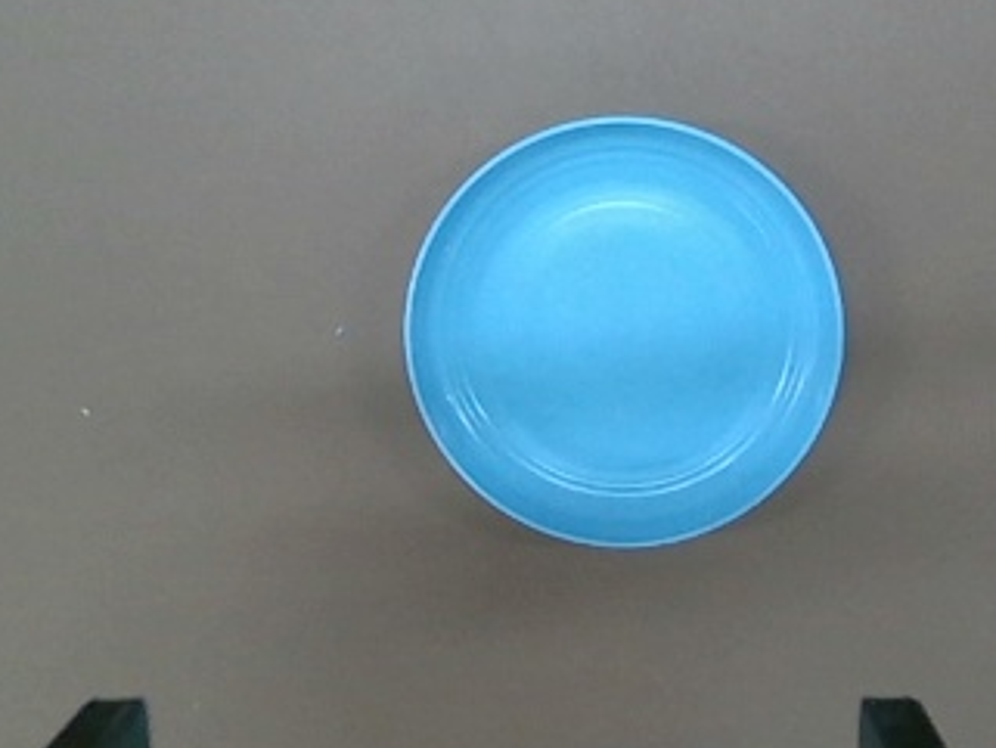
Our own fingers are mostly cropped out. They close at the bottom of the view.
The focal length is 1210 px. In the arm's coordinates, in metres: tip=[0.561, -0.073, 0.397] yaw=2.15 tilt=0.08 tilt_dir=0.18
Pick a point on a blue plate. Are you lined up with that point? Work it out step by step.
Blue plate: at (625, 302)
Spot straight below the gripper: (587, 269)
Offset right in the image ≈ 0.017 m
Offset up in the image ≈ -0.016 m
Image right, in the arm's axes = (cos(yaw), sin(yaw)) = (cos(2.15), sin(2.15)) = (-0.547, 0.837)
Image up, in the arm's axes = (-sin(yaw), cos(yaw)) = (-0.837, -0.547)
Move = offset right × image right + offset up × image up = 0.017 × (-0.547, 0.837) + (-0.016) × (-0.837, -0.547) = (0.004, 0.023) m
Goal = tip + move = (0.561, -0.073) + (0.004, 0.023) = (0.565, -0.050) m
Distance to move = √(0.004² + 0.023²) = 0.023 m
Lined up (within 0.02 m)? 0.023 ≥ 0.02, so no
